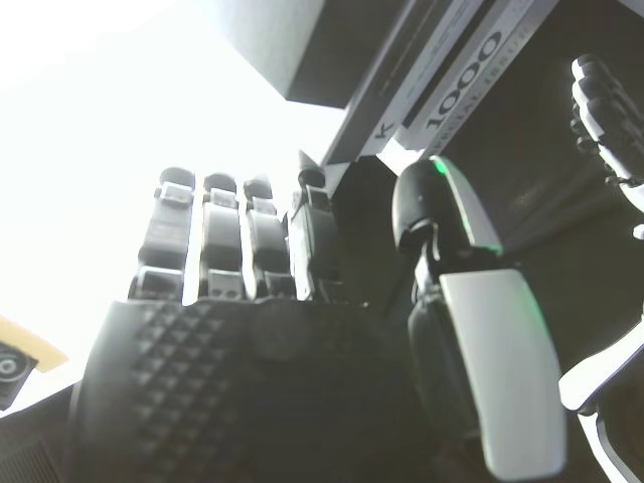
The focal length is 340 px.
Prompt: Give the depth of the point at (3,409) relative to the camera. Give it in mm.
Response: around 210 mm

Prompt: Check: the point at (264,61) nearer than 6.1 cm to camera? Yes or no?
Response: no

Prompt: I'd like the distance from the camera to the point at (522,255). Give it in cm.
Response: around 91.5 cm

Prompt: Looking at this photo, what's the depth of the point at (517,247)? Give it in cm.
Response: around 91.4 cm

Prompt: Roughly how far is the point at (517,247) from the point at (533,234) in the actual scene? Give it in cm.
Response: around 5.1 cm

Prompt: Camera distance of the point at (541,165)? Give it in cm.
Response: around 81.0 cm

